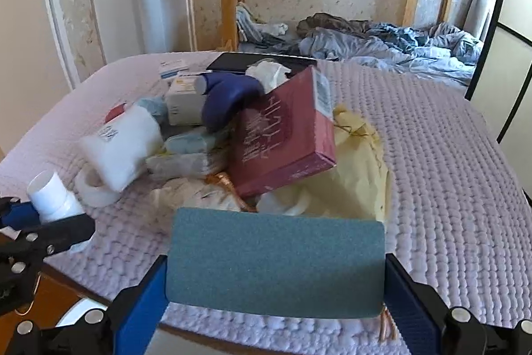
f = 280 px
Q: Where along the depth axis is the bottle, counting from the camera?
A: The depth of the bottle is 12.2 cm.
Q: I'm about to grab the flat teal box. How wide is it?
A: The breadth of the flat teal box is about 4.0 cm.
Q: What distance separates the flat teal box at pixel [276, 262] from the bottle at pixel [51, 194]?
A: The segment joining the flat teal box and the bottle has a length of 13.6 cm.
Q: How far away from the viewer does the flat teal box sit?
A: The estimated depth of the flat teal box from the camera is 10.4 cm.
